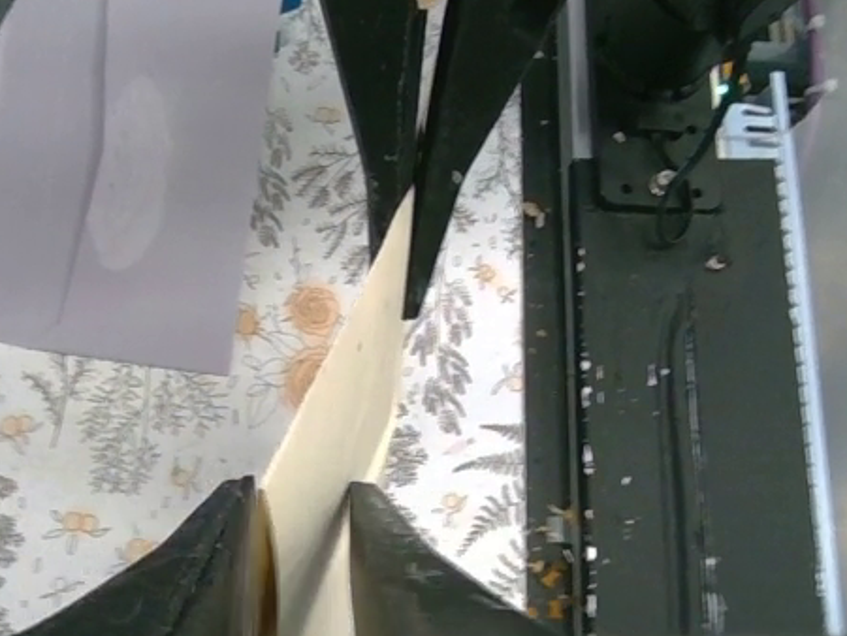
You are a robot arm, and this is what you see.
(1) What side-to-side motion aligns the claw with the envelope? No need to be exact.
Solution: left: 0.10m
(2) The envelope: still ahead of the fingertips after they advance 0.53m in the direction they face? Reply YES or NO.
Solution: NO
